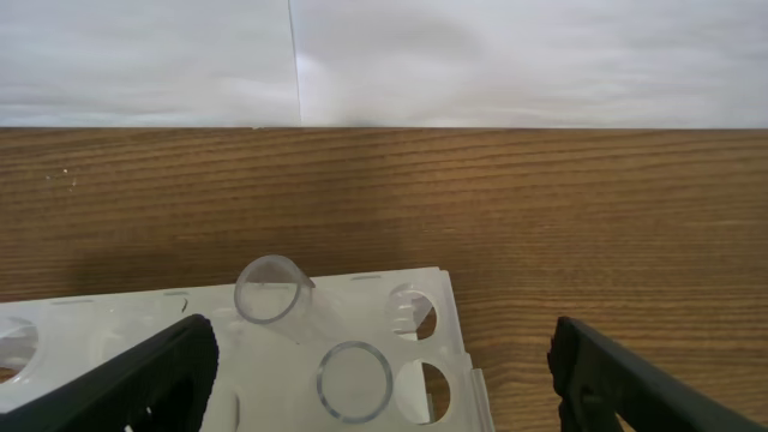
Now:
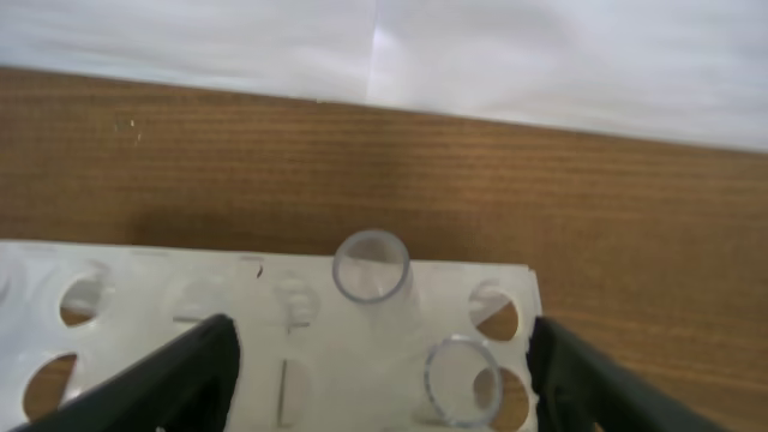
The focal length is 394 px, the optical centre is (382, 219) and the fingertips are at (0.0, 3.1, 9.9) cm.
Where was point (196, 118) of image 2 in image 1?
[131, 158]
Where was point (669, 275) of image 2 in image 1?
[599, 253]
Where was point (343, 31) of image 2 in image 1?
[266, 59]
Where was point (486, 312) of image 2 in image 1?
[422, 314]
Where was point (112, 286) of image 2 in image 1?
[39, 338]
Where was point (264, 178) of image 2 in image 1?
[206, 209]
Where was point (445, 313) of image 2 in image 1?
[364, 321]
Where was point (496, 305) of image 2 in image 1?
[427, 305]
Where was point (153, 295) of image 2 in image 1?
[81, 342]
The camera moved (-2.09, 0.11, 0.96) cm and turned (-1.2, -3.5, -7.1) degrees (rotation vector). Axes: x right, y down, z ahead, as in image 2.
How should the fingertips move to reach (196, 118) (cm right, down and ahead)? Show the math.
Same point in image 1: (131, 158)
Lens distortion: small
Without the rotation = (131, 158) rotated by (1.2, 3.5, 7.1) degrees = (172, 124)
Parallax in x = 172 - 196 = -24 px
Pixels from centre = 172 - 382 = -210 px
Depth = (focal length · move right - pixels from centre · move ahead) / parallax = (394 · (-2.09) - (-210) · 0.96) / (-24) = (-823.46 - (-201.6)) / (-24) = -621.86 / (-24) = 25.9 cm
Right of the camera = (x - centre x) · depth / focal length = (196 - 382) · 25.9 / 394 = -12.2 cm
Down from the camera = (y - centre y) · depth / focal length = (118 - 219) · 25.9 / 394 = -6.6 cm
Offset = (right, down, depth) - fingertips = (-12.2, -6.6, 25.9) - (0.0, 3.1, 9.9) = (-12.2, -9.7, 16.0) cm
Between the fingers? no
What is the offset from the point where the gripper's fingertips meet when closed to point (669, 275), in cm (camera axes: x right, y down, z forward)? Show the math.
Same point in image 1: (599, 253)
Lens distortion: small
Without the rotation = (599, 253) rotated by (1.2, 3.5, 7.1) degrees = (625, 275)
Parallax in x = 625 - 669 = -44 px
Pixels from centre = 625 - 382 = 243 px
Depth = (focal length · move right - pixels from centre · move ahead) / parallax = (394 · (-2.09) - 243 · 0.96) / (-44) = (-823.46 - 233.28) / (-44) = -1056.74 / (-44) = 24.0 cm
Right of the camera = (x - centre x) · depth / focal length = (669 - 382) · 24.0 / 394 = 17.5 cm
Down from the camera = (y - centre y) · depth / focal length = (275 - 219) · 24.0 / 394 = 3.4 cm
Offset = (right, down, depth) - fingertips = (17.5, 3.4, 24.0) - (0.0, 3.1, 9.9) = (17.5, 0.3, 14.1) cm
Between the fingers? no
